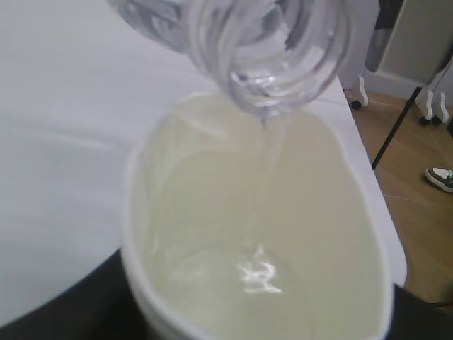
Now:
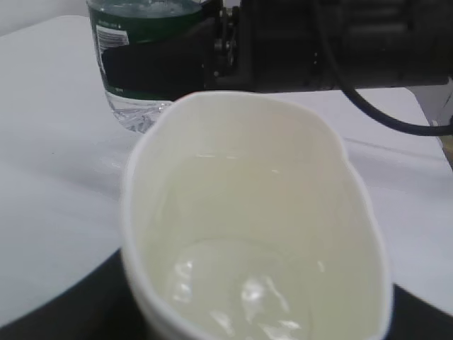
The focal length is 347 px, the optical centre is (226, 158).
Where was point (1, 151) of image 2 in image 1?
out of view
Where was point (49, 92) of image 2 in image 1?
out of view
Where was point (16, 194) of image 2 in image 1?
out of view
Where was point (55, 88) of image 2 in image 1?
out of view
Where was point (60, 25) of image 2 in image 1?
out of view
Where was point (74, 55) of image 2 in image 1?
out of view
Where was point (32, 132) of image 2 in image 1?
out of view
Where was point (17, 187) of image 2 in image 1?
out of view
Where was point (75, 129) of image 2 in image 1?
out of view
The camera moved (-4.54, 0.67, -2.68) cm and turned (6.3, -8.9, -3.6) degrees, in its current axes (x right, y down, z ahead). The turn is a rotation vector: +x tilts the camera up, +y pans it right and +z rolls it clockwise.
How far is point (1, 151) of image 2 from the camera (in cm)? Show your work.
Match in image 1: out of view, so can't triangulate
Depth by eye ≈ 27.8 cm
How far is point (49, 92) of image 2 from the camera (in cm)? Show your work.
Match in image 1: out of view, so can't triangulate
Depth by eye ≈ 36.5 cm
